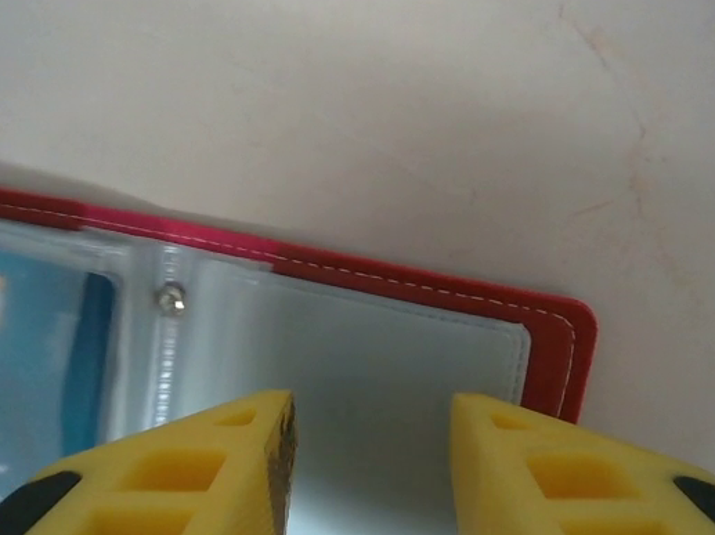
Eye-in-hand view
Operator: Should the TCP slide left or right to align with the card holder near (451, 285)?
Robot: It's right for the card holder near (451, 285).
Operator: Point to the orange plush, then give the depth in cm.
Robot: The camera can't see the orange plush from here.
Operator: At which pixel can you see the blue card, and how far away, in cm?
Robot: (8, 347), 10.6 cm
